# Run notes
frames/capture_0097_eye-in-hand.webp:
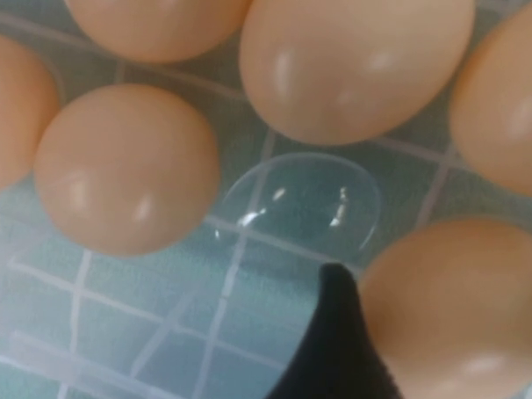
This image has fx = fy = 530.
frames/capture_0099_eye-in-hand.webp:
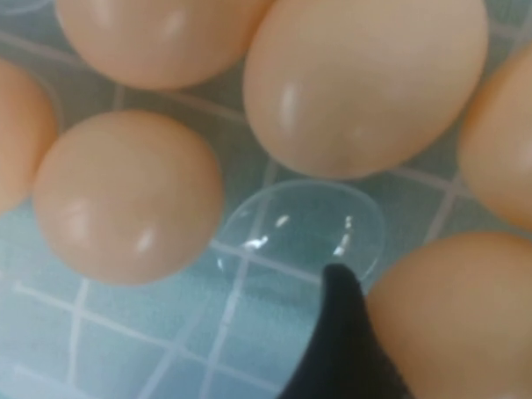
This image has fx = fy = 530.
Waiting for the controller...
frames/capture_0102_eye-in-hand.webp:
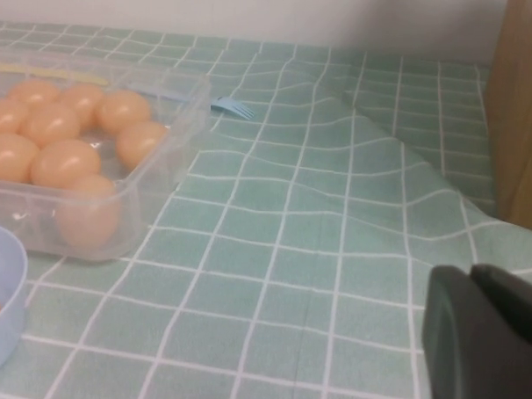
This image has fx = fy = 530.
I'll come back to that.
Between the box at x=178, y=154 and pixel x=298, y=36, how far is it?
362 mm

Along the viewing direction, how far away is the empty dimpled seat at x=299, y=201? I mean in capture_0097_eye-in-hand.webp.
154 mm

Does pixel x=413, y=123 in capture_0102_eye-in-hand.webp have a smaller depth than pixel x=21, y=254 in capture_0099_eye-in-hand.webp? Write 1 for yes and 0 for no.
0

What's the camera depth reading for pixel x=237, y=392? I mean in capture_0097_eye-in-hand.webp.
179 mm

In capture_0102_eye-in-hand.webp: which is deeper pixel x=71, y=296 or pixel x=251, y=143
Pixel x=251, y=143

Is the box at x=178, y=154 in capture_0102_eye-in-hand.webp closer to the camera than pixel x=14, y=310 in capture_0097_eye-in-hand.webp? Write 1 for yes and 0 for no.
0

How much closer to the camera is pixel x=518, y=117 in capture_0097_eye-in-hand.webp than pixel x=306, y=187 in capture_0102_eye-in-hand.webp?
335 mm

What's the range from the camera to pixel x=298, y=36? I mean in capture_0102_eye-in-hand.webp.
708 mm

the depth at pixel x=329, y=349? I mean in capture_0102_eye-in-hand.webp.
303 mm

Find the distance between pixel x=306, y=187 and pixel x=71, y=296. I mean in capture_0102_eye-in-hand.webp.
200 mm

